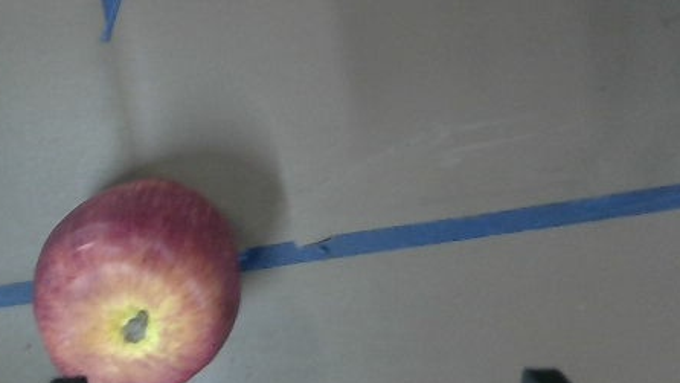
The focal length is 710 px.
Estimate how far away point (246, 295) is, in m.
0.30
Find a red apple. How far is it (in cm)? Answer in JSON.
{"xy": [139, 286], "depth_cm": 24.0}
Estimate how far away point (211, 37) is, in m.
0.28
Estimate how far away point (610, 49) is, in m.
0.27
